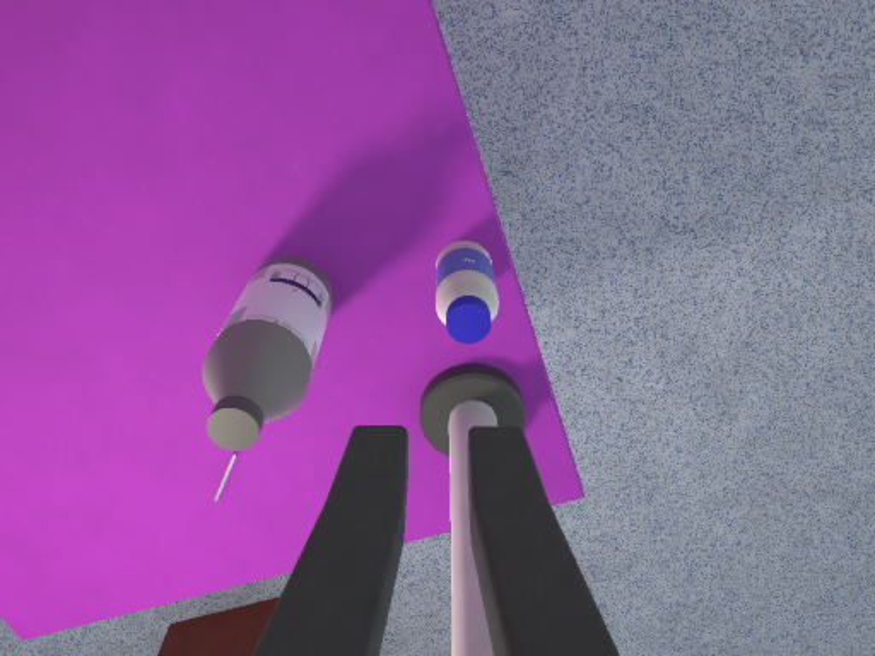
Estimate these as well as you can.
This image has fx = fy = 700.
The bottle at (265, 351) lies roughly 12.9 in from the fingertips.
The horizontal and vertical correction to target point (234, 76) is 5.6 in to the left and 0.1 in up.
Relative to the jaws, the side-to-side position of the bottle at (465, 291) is 0.7 in to the right.
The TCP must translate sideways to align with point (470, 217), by 0.9 in to the right.
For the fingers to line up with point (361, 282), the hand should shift 2.5 in to the left.
